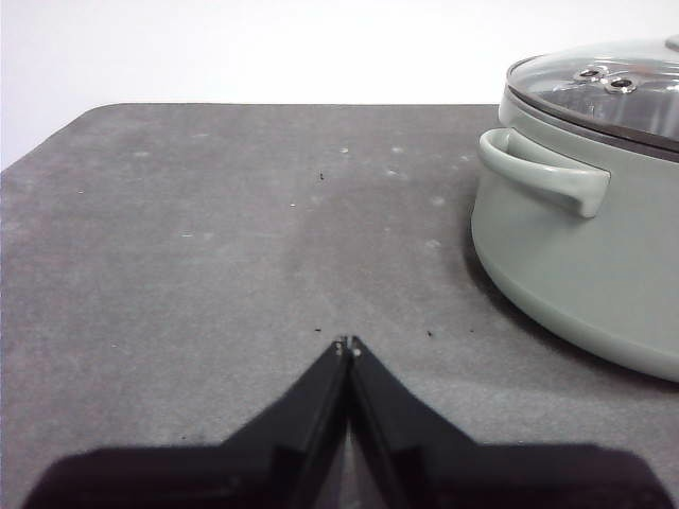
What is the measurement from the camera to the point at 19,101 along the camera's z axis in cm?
71.8

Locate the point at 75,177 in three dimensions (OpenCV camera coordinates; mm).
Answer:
(-284, -81, 507)

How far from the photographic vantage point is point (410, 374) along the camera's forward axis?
27.9cm

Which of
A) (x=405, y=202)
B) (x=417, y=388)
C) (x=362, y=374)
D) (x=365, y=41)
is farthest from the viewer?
(x=365, y=41)

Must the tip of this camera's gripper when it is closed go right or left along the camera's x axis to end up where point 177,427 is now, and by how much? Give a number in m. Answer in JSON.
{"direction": "left", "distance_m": 0.087}

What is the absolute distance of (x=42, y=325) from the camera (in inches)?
12.27

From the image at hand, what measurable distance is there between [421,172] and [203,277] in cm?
27.6

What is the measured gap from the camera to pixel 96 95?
732mm

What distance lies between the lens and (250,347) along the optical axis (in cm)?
29.7

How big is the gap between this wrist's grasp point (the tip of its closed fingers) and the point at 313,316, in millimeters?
192

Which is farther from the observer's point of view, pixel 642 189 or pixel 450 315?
pixel 450 315

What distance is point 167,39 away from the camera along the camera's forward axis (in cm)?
70.1

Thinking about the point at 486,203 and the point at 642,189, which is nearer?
the point at 642,189

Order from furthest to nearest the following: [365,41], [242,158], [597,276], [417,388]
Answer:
[365,41], [242,158], [417,388], [597,276]

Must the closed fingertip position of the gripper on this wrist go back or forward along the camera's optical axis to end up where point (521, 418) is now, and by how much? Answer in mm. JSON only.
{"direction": "forward", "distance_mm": 121}

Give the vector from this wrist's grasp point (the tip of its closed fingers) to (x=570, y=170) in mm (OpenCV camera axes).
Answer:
(106, -67, 98)

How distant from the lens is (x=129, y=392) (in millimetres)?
266

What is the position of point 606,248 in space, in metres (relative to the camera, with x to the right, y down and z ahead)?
(0.129, -0.003, 0.241)

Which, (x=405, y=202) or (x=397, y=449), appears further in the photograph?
(x=405, y=202)

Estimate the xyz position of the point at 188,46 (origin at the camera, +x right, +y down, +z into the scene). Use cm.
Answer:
(-23.2, -30.6, 70.8)

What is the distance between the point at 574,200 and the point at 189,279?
10.28 inches

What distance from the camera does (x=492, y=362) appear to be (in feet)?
0.944

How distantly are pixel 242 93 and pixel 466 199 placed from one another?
44.3 centimetres

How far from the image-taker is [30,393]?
0.868ft

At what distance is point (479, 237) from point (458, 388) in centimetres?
11.5

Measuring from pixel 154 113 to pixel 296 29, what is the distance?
24.1cm

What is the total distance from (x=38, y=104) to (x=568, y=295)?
0.783m
